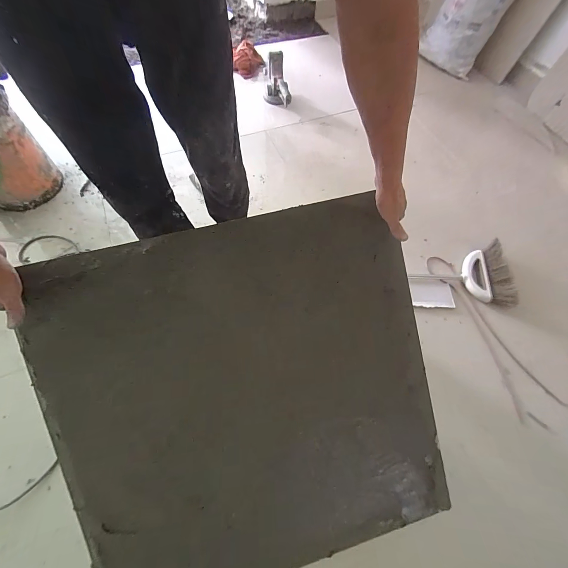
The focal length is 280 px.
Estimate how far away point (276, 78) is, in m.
1.39
